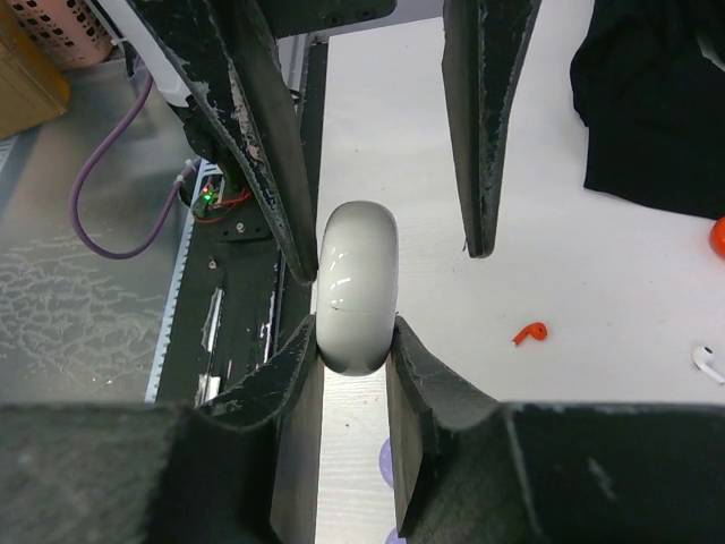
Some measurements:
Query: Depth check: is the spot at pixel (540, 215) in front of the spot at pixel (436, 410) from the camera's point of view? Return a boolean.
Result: false
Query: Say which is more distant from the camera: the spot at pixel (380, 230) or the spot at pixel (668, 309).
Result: the spot at pixel (668, 309)
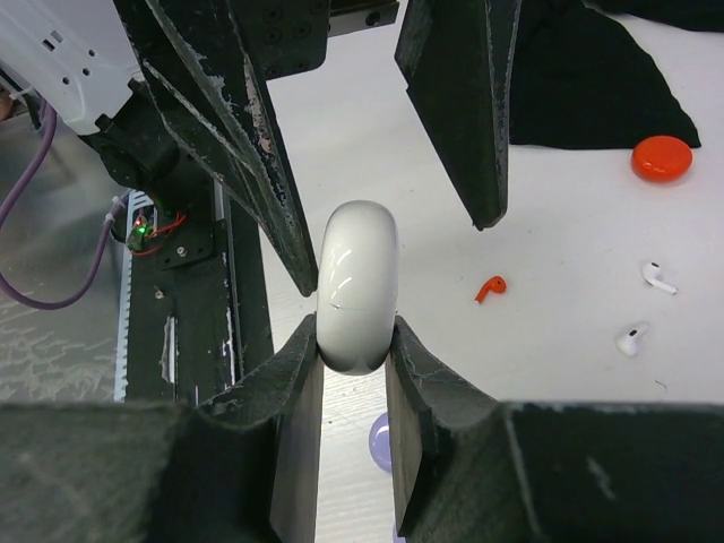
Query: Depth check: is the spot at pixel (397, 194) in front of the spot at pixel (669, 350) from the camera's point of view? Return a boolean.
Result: false
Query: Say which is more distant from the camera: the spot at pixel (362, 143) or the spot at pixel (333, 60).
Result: the spot at pixel (333, 60)
